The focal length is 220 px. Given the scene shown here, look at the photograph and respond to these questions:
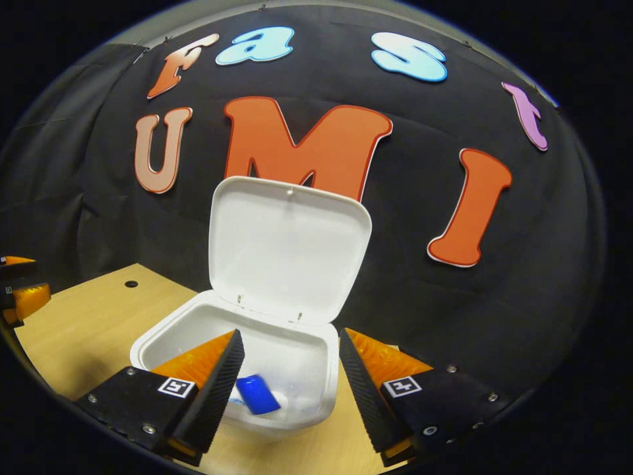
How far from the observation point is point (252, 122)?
34.5 centimetres

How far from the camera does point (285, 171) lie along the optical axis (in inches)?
14.66

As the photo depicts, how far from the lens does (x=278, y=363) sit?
0.26 m

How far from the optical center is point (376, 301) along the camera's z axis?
447 millimetres

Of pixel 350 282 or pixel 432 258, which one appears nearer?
pixel 350 282

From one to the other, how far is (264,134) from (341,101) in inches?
6.46

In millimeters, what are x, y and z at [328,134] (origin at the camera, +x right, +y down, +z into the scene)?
(26, -208, 337)

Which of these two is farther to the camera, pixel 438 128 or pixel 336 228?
pixel 438 128

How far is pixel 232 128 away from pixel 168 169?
0.728 feet

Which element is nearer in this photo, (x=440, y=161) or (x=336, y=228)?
(x=336, y=228)

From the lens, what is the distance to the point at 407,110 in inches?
11.59

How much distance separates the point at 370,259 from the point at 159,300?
611mm

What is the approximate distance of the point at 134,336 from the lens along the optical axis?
312mm

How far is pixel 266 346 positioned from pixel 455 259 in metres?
0.40

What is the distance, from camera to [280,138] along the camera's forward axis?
350mm

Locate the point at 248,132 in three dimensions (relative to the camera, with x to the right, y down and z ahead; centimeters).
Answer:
(-12.8, -23.8, 35.5)

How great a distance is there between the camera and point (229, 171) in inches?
15.42
